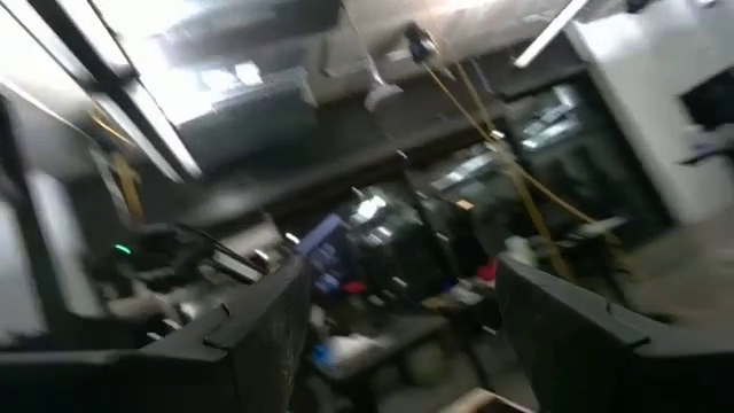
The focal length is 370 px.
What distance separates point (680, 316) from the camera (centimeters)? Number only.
269.0
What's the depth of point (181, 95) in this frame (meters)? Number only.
2.220
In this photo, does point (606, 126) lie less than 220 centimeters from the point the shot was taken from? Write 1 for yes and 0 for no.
0
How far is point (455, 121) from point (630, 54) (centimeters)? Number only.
213.7
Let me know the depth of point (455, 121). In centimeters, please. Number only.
378.5
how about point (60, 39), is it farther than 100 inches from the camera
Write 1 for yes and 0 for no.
0
